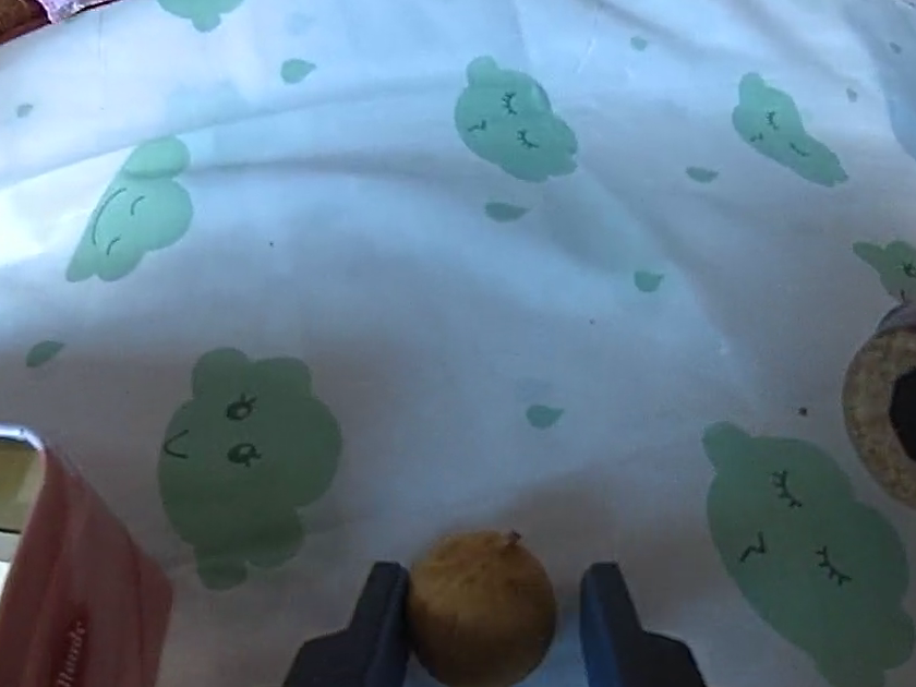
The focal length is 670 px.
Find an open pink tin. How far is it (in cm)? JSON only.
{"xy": [64, 630], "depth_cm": 8.5}
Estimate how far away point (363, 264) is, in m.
0.19
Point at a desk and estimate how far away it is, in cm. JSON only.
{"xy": [402, 281], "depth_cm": 18.4}
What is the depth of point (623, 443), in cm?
15.1
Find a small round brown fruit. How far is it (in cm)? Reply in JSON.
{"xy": [480, 609], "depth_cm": 10.2}
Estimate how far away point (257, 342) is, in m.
0.17
